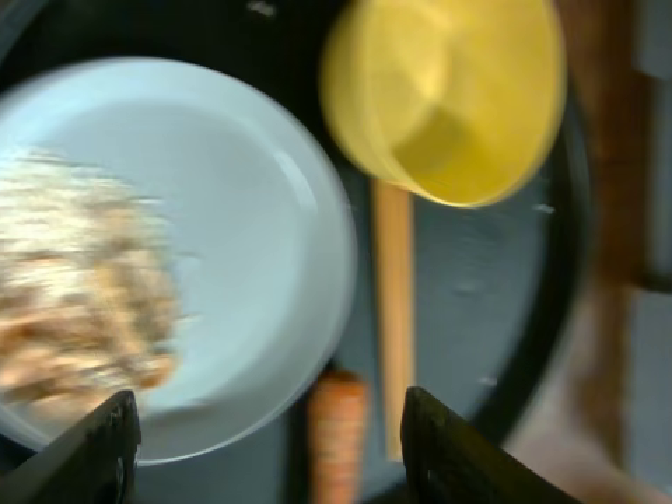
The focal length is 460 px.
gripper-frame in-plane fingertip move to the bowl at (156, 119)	0.054 m to the left / 0.035 m up
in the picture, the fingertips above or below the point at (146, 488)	above
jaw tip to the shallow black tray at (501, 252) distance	0.242 m
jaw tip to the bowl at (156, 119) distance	0.158 m
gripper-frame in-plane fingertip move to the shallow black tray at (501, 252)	0.144 m to the right / 0.054 m down
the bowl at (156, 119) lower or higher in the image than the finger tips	higher
